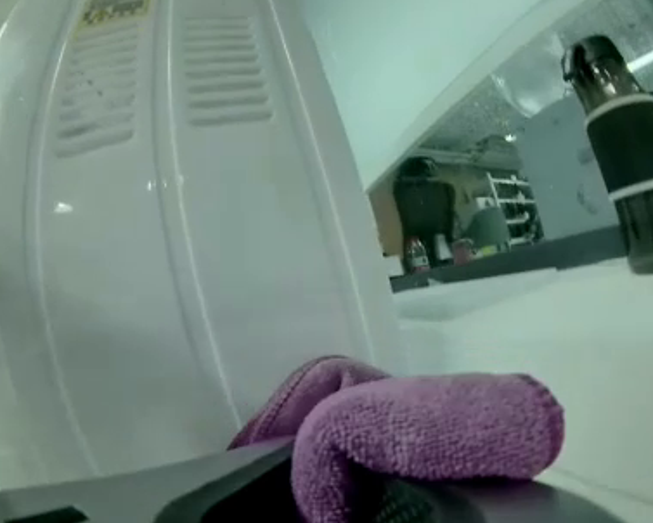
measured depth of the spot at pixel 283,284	13.1 centimetres
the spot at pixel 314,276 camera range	13.8 centimetres
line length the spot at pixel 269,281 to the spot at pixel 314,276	2.4 centimetres
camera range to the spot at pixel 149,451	9.6 centimetres
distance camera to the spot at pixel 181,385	10.5 centimetres
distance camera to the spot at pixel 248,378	11.6 centimetres
